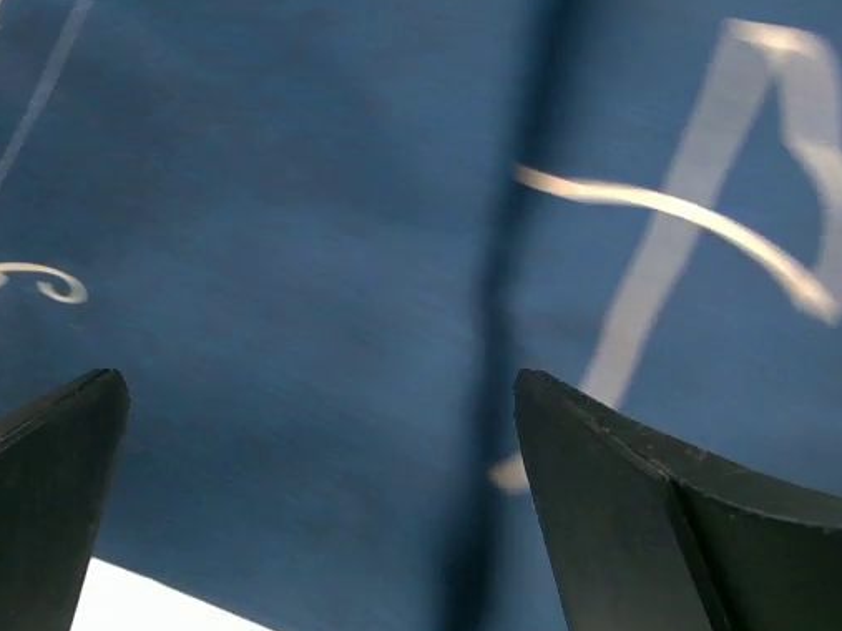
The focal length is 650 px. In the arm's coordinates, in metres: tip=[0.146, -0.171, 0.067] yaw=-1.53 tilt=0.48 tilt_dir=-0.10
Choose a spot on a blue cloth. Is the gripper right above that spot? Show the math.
Blue cloth: pixel (218, 176)
Going straight down, the gripper lands at: (311, 297)
Error right in the picture: about -0.024 m
Error up in the picture: about 0.038 m
Picture right, in the arm's axes = (cos(yaw), sin(yaw)) = (cos(-1.53), sin(-1.53)) = (0.041, -0.999)
Picture up, in the arm's axes = (-sin(yaw), cos(yaw)) = (0.999, 0.041)
Move = error right * picture right + error up * picture up = -0.024 * (0.041, -0.999) + 0.038 * (0.999, 0.041) = (0.037, 0.026) m
New position = tip + move = (0.146, -0.171) + (0.037, 0.026) = (0.183, -0.145) m
Length of the move = sqrt(0.037^2 + 0.026^2) = 0.045 m
Lined up (within 0.02 m)? 0.045 >= 0.02, so no
